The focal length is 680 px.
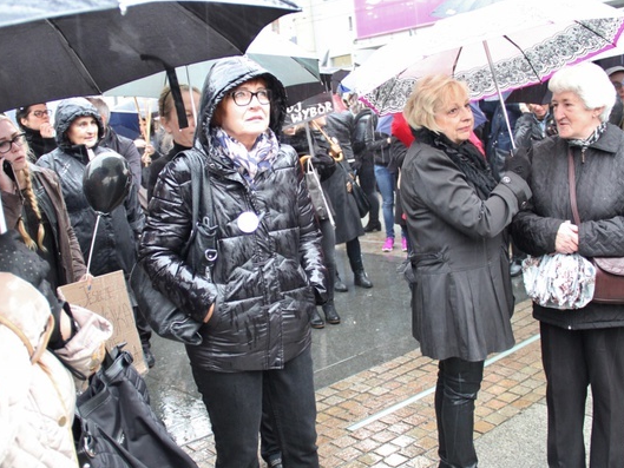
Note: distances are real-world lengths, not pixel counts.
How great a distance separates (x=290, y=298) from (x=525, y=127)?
15.9ft

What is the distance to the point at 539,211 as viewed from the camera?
3275 millimetres

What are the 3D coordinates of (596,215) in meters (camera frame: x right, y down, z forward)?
(1.27, -0.08, 3.05)

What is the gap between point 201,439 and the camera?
4200mm

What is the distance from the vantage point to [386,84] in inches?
155

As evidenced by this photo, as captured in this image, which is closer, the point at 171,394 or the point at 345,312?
the point at 171,394

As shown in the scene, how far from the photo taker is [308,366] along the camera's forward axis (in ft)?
9.48

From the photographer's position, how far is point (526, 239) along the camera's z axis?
10.6ft

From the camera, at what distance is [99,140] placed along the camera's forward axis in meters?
4.76

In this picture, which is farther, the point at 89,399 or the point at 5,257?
the point at 89,399

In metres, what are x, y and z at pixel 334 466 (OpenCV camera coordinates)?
(0.12, 1.28, 3.73)

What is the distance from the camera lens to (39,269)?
1647mm

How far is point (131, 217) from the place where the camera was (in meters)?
5.15

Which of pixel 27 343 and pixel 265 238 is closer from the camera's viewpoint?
pixel 27 343

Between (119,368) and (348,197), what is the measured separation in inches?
199

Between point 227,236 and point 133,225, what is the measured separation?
2.65 meters

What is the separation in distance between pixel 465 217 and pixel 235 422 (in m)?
1.32

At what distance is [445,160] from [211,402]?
149cm

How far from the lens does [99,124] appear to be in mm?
4559

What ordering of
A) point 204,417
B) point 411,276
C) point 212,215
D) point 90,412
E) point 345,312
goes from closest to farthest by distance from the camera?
1. point 90,412
2. point 212,215
3. point 411,276
4. point 204,417
5. point 345,312

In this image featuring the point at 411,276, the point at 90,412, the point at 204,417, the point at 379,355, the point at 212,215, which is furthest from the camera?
the point at 379,355

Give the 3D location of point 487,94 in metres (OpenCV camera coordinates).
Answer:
(1.07, -0.85, 4.16)

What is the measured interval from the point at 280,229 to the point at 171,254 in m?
0.45
